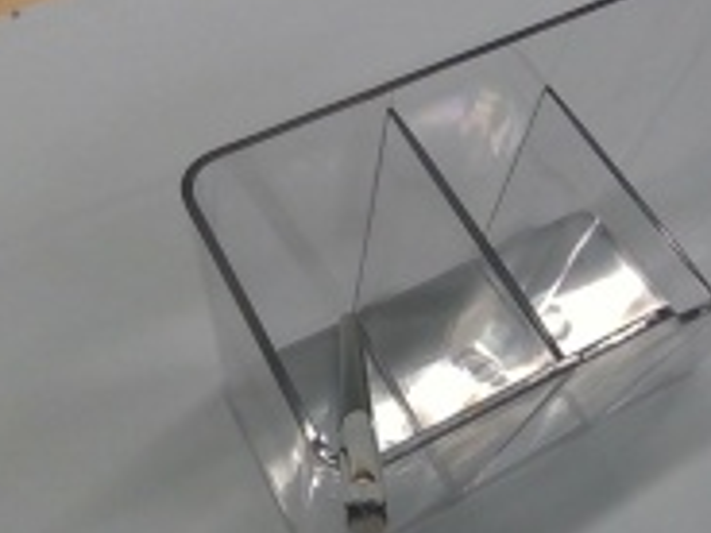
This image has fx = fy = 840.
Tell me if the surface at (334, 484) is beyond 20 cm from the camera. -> no
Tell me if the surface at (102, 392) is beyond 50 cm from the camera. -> no
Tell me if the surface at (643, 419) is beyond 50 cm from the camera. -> no
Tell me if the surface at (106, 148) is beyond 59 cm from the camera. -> no
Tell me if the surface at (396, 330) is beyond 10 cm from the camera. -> yes
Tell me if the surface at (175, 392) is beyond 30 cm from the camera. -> no
